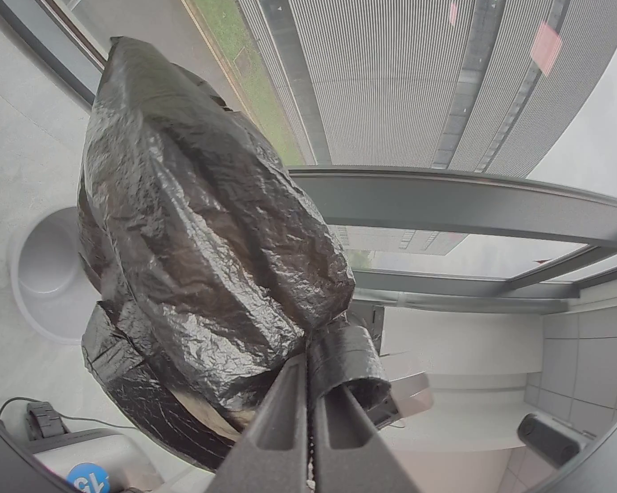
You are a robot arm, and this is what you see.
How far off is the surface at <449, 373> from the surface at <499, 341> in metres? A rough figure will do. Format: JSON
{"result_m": 0.7}
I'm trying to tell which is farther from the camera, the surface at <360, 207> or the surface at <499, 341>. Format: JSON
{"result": "surface at <499, 341>"}
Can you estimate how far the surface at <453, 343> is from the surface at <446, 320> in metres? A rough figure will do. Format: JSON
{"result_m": 0.3}
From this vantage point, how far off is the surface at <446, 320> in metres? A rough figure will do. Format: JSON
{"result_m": 2.2}
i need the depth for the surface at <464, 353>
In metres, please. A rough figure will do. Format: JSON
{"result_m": 2.1}
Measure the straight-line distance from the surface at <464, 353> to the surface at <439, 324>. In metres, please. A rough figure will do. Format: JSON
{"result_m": 0.5}
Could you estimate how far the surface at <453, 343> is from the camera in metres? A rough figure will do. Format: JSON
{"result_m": 2.2}
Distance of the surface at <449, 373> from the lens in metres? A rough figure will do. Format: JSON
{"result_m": 2.2}
